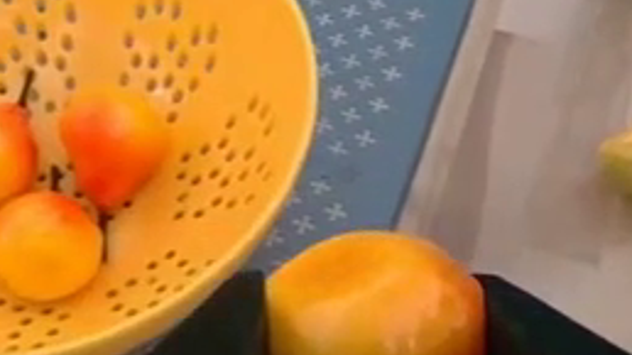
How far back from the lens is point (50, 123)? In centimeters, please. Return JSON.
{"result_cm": 25.5}
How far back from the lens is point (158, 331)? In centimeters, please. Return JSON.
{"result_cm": 17.1}
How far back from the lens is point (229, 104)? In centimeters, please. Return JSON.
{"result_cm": 24.3}
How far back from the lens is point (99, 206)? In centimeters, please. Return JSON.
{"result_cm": 24.0}
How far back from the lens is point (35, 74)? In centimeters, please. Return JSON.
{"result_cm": 25.8}
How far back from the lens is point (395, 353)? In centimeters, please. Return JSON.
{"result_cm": 8.4}
